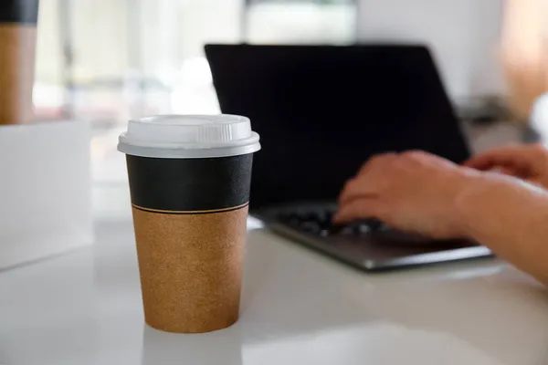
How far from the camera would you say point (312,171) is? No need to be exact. 1.00 m
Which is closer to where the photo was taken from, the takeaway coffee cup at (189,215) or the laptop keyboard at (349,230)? The takeaway coffee cup
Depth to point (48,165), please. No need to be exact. 0.77 m
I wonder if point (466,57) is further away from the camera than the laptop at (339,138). Yes
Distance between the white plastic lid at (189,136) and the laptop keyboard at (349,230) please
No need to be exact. 0.31 m
